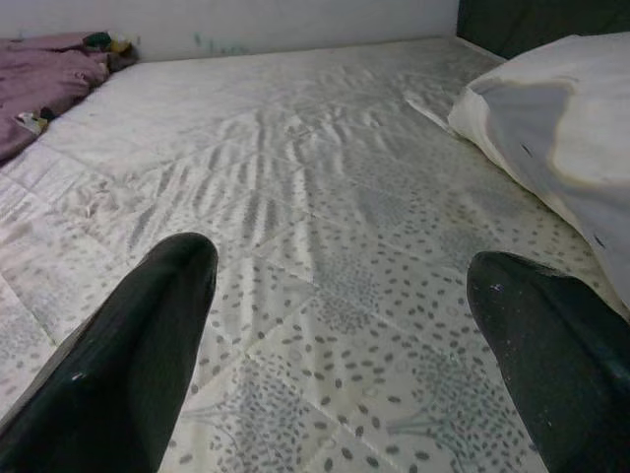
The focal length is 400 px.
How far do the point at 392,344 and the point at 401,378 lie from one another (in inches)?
1.30

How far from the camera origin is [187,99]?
3.096 feet

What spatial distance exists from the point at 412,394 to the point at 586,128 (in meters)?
0.307

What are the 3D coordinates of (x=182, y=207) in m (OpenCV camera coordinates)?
(-0.183, -0.039, 0.541)

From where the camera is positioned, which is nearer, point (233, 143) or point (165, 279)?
point (165, 279)

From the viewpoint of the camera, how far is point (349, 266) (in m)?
0.419

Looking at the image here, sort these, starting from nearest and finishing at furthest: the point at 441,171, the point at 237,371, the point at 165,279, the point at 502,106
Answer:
the point at 165,279 → the point at 237,371 → the point at 502,106 → the point at 441,171

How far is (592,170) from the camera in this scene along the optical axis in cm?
36.8

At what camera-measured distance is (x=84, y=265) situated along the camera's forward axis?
17.69 inches

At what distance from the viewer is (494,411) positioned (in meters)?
0.282

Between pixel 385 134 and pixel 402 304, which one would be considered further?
pixel 385 134

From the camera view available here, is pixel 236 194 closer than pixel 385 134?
Yes

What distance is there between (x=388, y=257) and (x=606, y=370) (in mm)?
371

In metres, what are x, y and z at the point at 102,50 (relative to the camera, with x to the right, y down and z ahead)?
(-0.626, -0.539, 1.164)

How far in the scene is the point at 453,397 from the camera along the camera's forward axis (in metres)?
0.292

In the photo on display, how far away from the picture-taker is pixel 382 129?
0.730 metres

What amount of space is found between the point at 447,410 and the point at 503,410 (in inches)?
1.54

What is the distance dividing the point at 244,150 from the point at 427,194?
1.053 feet

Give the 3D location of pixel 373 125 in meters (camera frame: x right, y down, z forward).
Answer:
(0.103, -0.205, 0.745)

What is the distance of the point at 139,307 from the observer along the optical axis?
67mm

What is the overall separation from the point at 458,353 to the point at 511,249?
0.169 m

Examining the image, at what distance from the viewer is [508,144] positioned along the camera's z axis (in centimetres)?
52.0

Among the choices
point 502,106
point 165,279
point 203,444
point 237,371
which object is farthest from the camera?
point 502,106
